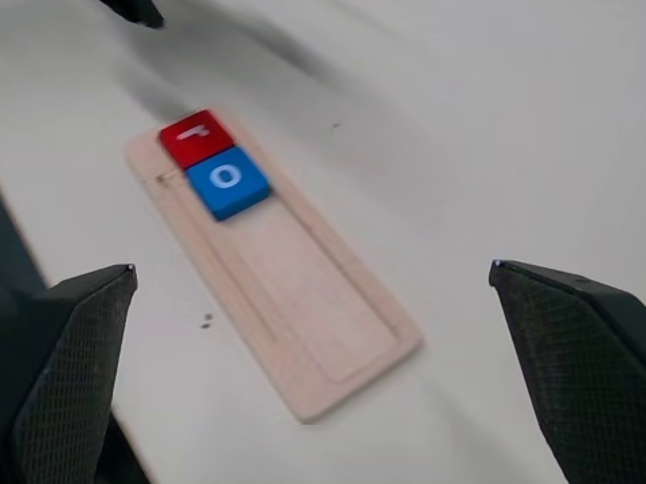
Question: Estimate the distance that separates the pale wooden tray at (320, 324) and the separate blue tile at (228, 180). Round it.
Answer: 8 cm

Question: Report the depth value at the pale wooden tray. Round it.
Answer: 22 cm

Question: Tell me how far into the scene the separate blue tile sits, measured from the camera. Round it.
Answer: 25 cm

